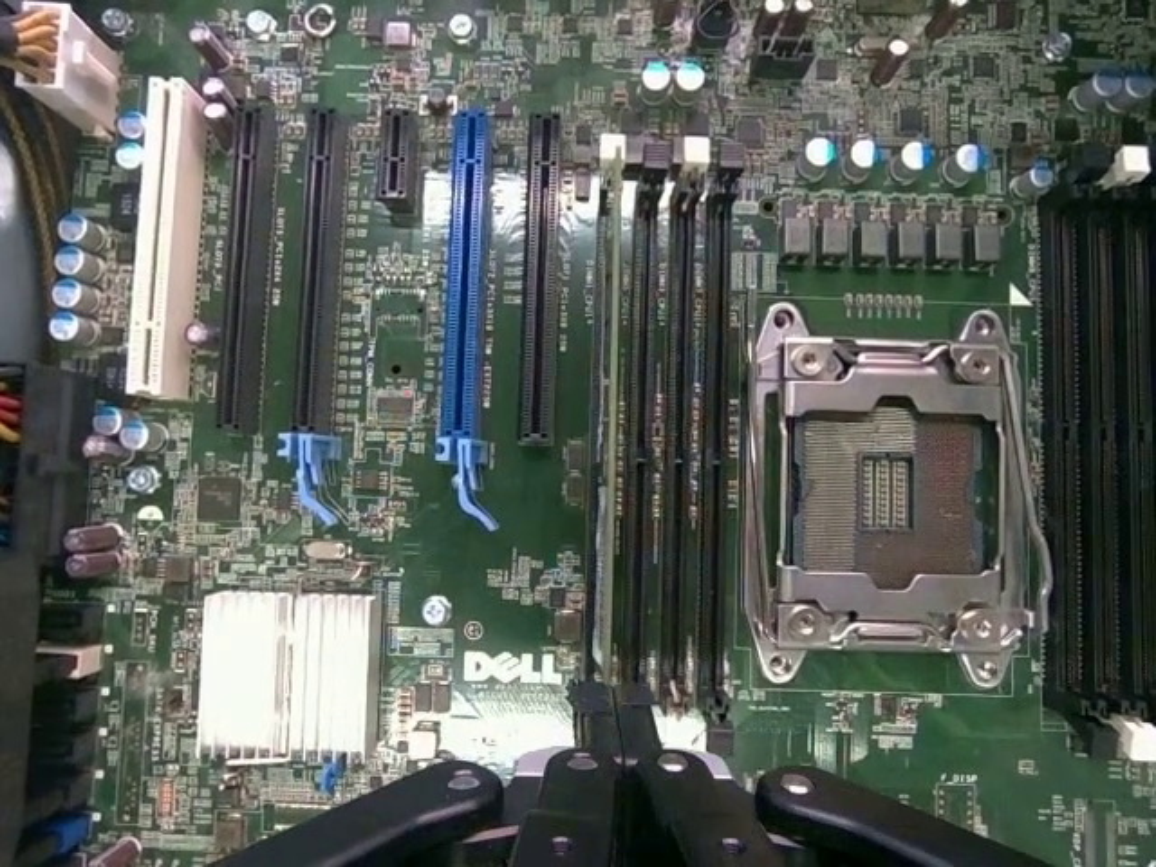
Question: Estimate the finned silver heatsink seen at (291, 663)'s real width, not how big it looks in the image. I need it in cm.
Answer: 4.5 centimeters.

